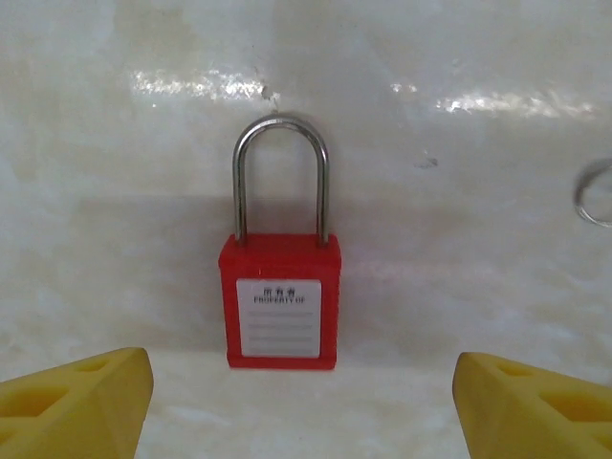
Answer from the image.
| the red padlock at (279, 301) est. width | 1.5 inches. |
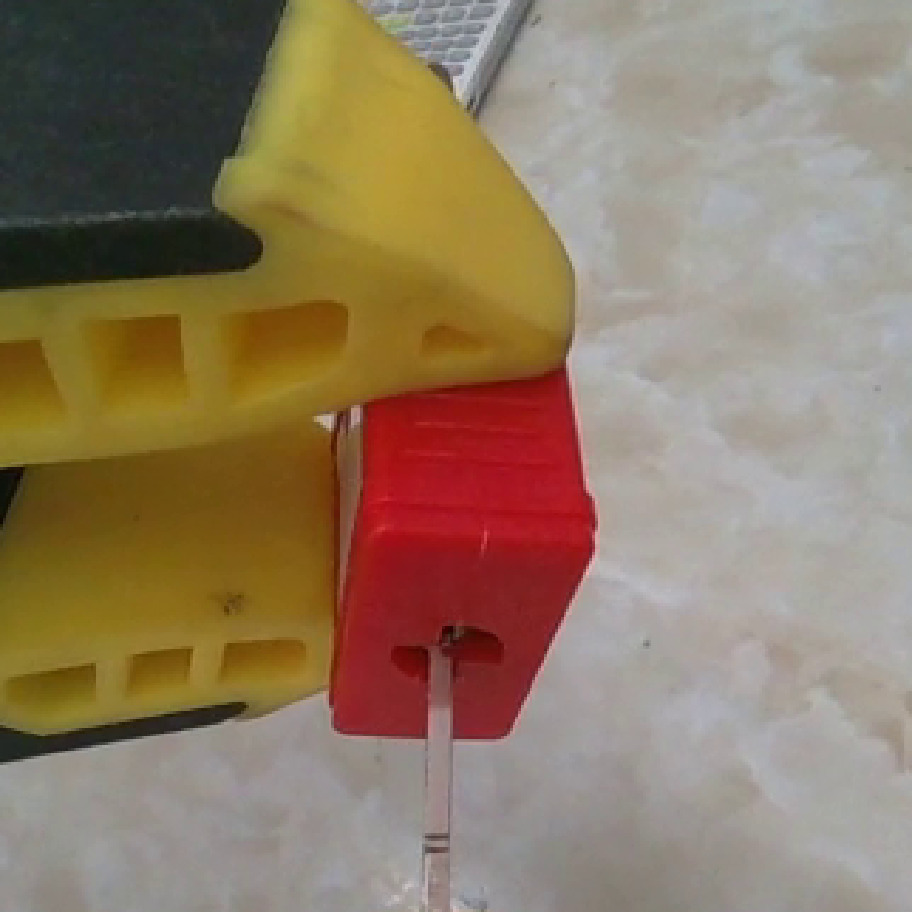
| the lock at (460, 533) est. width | 0.9 inches. |
